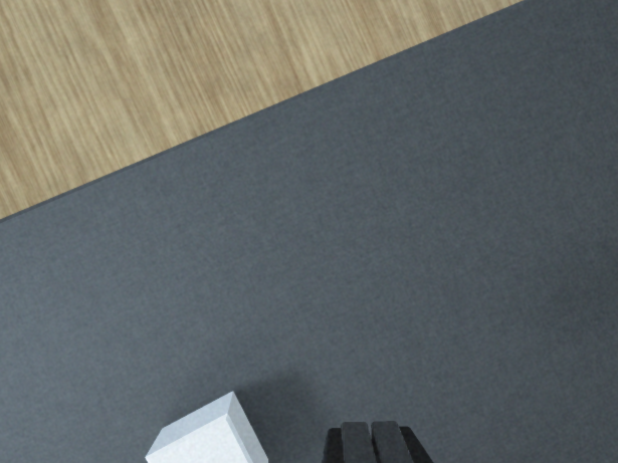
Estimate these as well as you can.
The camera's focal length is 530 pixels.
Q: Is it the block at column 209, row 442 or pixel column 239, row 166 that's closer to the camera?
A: The block at column 209, row 442
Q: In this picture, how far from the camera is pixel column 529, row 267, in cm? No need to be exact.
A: 22 cm
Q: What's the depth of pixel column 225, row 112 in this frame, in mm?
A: 911 mm
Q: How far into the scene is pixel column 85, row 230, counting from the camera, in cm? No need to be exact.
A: 20 cm
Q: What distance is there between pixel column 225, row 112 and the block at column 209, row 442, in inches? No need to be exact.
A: 31 in
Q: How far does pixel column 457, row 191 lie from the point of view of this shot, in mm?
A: 216 mm
